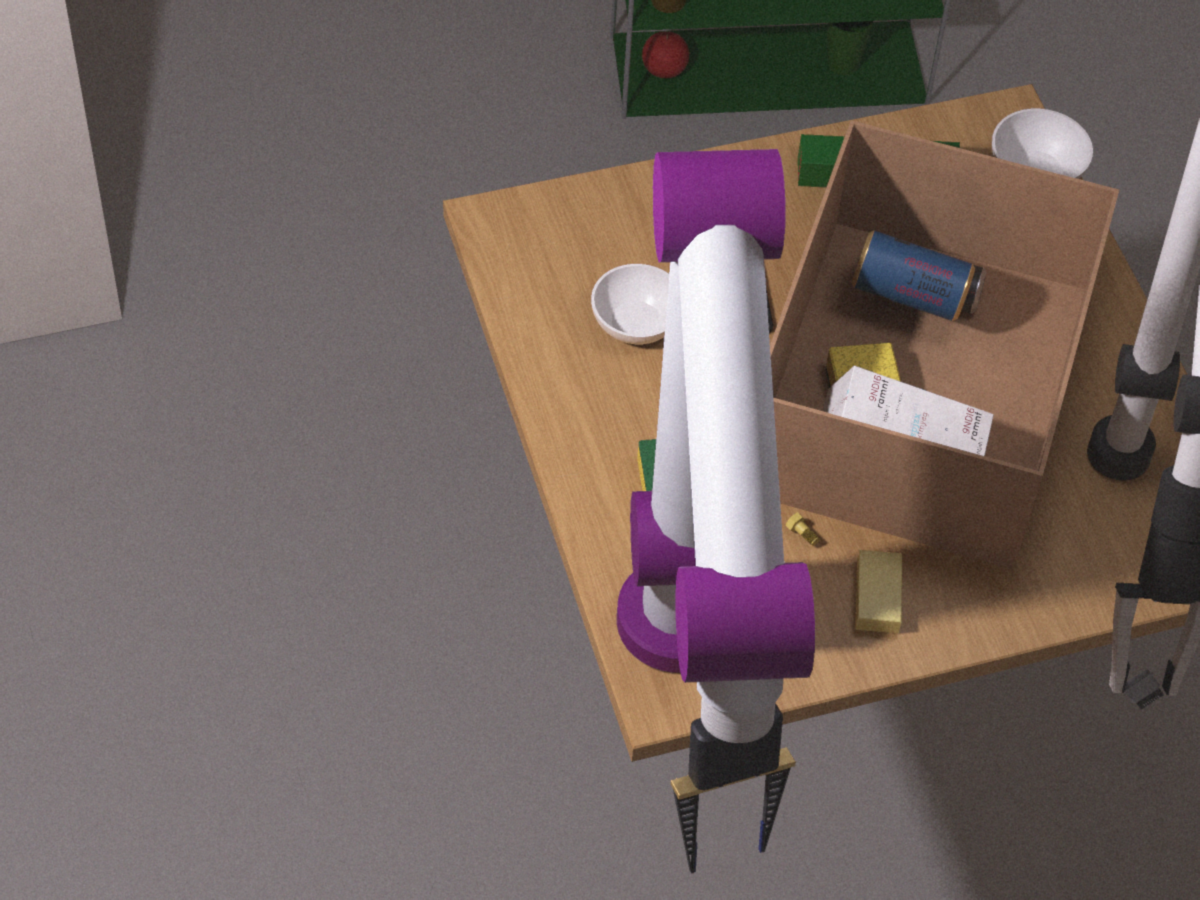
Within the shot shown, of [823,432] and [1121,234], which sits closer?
[823,432]

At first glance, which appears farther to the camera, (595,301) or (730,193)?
(595,301)

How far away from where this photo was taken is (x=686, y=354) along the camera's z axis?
6.965 feet

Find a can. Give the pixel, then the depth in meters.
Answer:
(913, 275), 2.793 meters

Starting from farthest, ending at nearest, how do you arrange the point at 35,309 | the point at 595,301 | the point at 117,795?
the point at 35,309 > the point at 117,795 > the point at 595,301

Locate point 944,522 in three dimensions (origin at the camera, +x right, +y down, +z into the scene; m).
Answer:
(0.356, 0.075, 2.671)

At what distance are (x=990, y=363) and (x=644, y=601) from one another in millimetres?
525

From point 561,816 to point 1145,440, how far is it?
3.783 feet

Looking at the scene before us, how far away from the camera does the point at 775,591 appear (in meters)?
2.038

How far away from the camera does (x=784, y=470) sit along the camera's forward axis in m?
2.686

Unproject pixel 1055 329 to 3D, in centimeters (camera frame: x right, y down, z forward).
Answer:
(50.9, -13.5, 288.4)

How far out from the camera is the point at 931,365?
284.7cm

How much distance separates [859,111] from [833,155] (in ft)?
4.678

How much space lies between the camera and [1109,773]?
143.40 inches

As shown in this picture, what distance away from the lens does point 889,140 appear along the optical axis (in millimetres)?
2829

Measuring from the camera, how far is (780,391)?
2818 millimetres

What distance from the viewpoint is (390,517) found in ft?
12.628

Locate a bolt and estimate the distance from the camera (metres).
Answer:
(802, 529), 2.699 metres

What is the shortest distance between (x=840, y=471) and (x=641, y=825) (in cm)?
105.3
